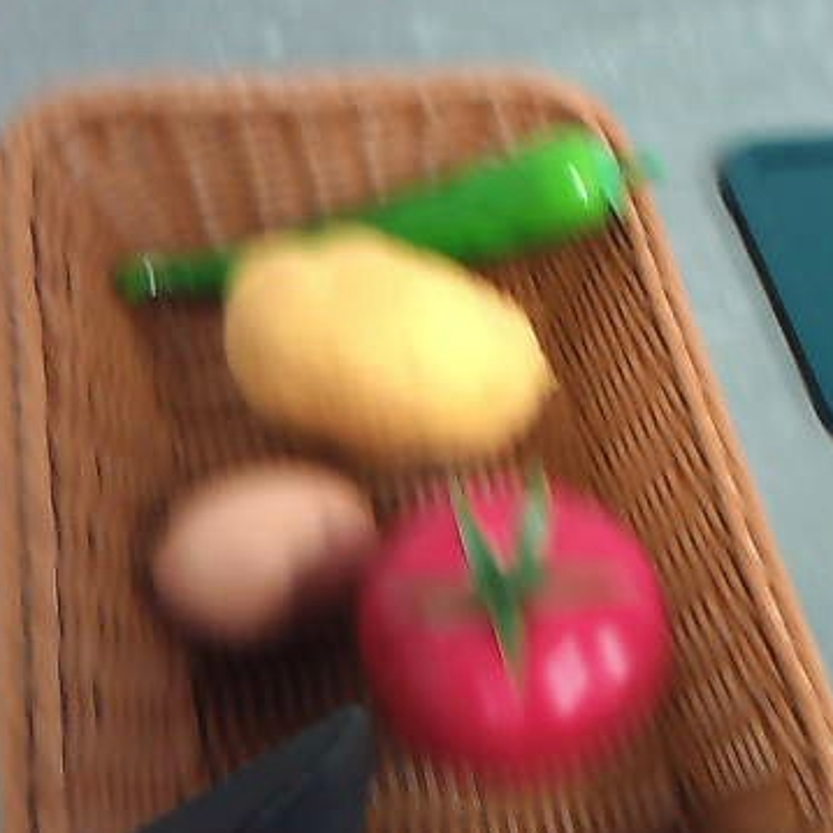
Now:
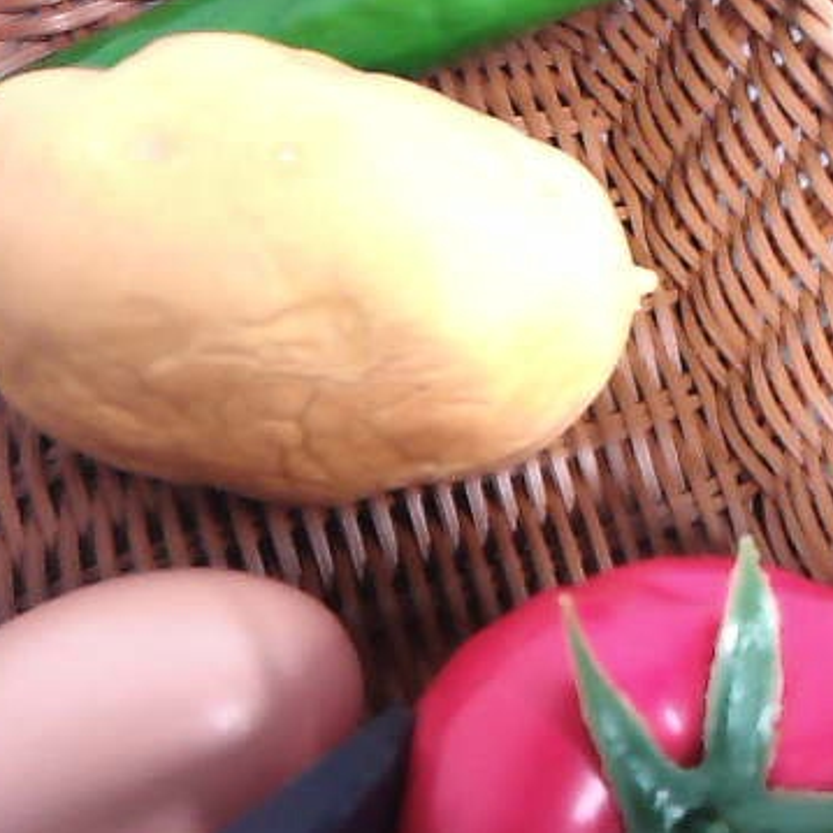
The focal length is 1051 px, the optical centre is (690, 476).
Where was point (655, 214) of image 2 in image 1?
[569, 359]
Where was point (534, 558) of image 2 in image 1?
hidden
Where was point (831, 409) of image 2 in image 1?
[642, 461]
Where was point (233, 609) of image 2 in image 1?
[338, 497]
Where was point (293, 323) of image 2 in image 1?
[388, 373]
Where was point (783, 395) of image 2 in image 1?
[619, 451]
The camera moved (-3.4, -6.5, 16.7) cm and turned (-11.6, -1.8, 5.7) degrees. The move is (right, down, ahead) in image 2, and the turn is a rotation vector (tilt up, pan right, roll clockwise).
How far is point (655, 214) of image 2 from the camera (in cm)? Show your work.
Match in image 1: (569, 359)
Lens distortion: small
With the camera's turn undone = (569, 359) rotated by (11.6, 1.8, -5.7) degrees = (576, 148)
Disparity in x = 576 - 655 = -79 px
Pixels from centre = 576 - 690 = -114 px
Depth = (focal length · move right - pixels from centre · move ahead) / disparity = (1051 · (-3.4) - (-114) · 16.7) / (-79) = (-3573.4 - (-1903.8)) / (-79) = -1669.6 / (-79) = 21.1 cm
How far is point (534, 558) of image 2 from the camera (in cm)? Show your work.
Match in image 1: hidden, so can't triangulate
Depth ≈ 18.8 cm
